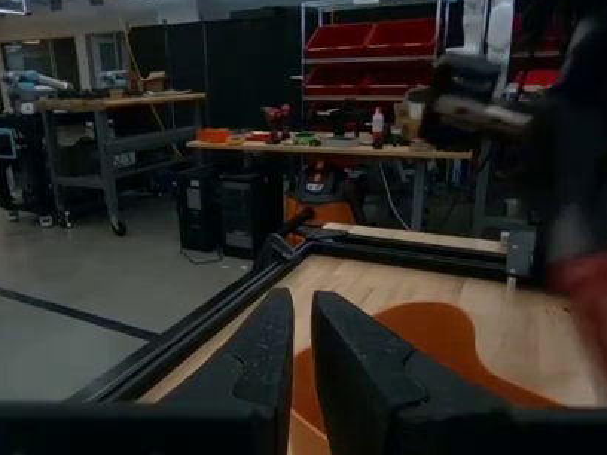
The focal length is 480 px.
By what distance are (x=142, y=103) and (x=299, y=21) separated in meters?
1.35

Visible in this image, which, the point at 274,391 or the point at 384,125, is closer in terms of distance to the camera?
the point at 274,391

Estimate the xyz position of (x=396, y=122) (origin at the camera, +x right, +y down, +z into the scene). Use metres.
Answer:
(0.550, -0.628, 2.944)

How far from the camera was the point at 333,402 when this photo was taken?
87 mm

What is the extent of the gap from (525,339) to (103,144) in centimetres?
320.6

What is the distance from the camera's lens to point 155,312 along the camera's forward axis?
2229mm

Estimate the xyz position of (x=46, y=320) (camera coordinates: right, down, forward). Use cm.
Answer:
(-118.3, 42.9, 211.7)

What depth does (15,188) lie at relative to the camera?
3437 mm

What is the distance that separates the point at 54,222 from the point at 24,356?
1.89 meters

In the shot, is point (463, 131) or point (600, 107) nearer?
point (600, 107)

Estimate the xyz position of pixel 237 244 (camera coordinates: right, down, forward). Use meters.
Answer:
(-0.410, 0.105, 2.930)

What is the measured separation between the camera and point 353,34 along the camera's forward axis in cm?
355.8

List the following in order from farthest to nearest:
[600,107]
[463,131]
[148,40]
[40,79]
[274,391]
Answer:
[148,40] > [40,79] > [463,131] > [600,107] > [274,391]

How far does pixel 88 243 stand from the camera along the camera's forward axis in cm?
310.1

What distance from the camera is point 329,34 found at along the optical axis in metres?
3.58

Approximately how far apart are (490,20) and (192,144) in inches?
72.13

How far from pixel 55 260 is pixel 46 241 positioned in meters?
0.40

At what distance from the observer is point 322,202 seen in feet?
9.07

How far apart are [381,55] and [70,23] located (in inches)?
134.27

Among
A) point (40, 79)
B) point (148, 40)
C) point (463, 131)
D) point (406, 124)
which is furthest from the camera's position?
point (148, 40)

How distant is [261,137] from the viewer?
3.05 metres

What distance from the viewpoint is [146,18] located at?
195.53 inches

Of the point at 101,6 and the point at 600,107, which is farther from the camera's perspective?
the point at 101,6
